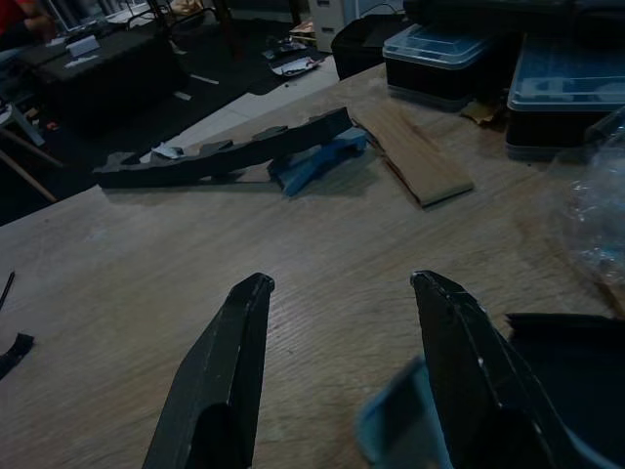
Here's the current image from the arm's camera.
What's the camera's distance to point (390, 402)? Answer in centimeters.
18.5 cm
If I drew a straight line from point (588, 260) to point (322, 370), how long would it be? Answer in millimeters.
155 mm
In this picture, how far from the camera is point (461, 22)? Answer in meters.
0.330 m
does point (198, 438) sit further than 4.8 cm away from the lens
yes
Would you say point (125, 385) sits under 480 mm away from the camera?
yes
